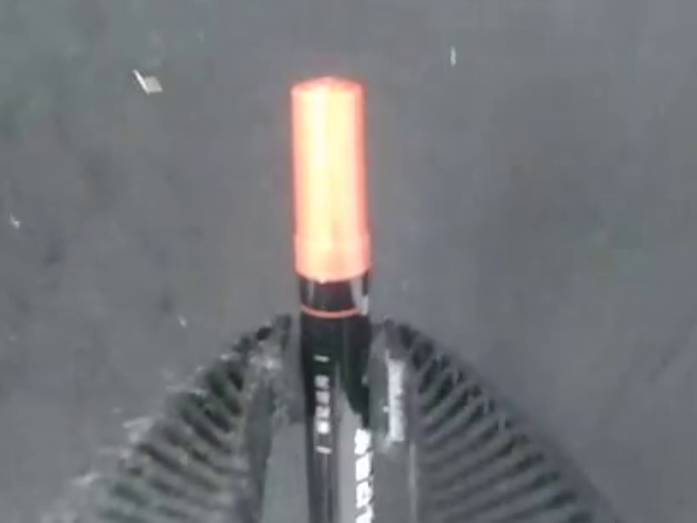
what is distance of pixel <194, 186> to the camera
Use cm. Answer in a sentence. In this image, the depth of pixel <194, 186> is roughly 17 centimeters.
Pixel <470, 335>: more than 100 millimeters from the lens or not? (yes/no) yes
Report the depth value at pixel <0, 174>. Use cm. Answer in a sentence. Seen from the camera, pixel <0, 174> lies at a depth of 17 centimeters.
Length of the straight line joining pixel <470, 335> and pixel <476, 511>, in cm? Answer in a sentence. In the real scene, pixel <470, 335> and pixel <476, 511> are separated by 9 centimeters, point to point.
